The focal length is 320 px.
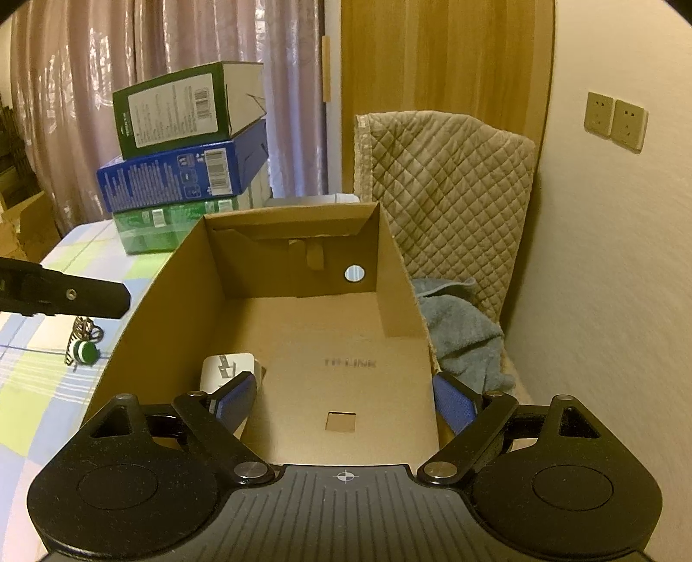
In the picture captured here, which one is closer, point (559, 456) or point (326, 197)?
point (559, 456)

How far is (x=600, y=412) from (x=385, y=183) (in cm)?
68.3

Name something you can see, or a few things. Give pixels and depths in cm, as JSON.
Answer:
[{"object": "cardboard box", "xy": [172, 303], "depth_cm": 27.7}, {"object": "TP-Link panel", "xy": [346, 389], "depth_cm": 13.6}]

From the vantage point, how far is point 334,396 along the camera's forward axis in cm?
13.3

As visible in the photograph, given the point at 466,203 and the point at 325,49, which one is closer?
the point at 466,203

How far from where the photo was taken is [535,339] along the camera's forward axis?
2.539 ft

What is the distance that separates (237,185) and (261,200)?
149mm

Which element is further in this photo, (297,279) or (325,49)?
(325,49)

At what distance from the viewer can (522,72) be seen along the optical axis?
1.710ft

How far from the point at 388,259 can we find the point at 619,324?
522 mm

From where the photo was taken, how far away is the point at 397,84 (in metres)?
0.551

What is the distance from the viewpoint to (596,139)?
453mm

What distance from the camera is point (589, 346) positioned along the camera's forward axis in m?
0.558

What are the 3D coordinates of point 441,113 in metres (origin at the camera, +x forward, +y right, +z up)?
(0.566, 0.198, 0.380)

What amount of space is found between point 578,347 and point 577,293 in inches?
4.84

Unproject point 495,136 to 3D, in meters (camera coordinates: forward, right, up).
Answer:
(0.578, 0.323, 0.348)

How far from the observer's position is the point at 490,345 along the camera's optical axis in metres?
0.656

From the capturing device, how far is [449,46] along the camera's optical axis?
0.495 meters
